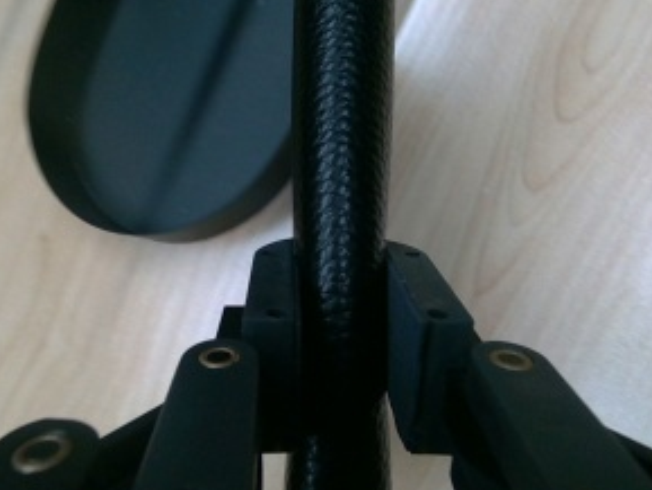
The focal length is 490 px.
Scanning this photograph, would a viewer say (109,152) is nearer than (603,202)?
No

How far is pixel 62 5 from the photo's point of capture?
0.795 ft

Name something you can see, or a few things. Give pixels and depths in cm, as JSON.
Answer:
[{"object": "woven texture", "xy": [344, 118], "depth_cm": 9.7}]

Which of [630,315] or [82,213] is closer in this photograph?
[630,315]

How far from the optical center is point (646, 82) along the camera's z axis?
195 mm

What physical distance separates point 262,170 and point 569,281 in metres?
0.128

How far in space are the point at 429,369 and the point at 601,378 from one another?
14.2 cm

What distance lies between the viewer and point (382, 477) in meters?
0.092

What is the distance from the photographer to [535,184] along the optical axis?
20.1 cm

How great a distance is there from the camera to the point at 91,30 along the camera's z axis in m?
0.261

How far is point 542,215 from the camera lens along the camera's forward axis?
0.199 metres

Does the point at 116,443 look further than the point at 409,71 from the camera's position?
No

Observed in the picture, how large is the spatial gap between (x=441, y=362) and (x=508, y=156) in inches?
5.85

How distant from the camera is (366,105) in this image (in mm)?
98

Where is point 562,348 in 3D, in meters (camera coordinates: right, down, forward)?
(0.090, 0.040, 0.193)

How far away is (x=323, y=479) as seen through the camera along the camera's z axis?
0.088 meters

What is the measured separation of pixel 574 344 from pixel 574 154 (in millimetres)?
73

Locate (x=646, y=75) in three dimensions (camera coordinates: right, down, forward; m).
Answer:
(0.121, -0.064, 0.195)
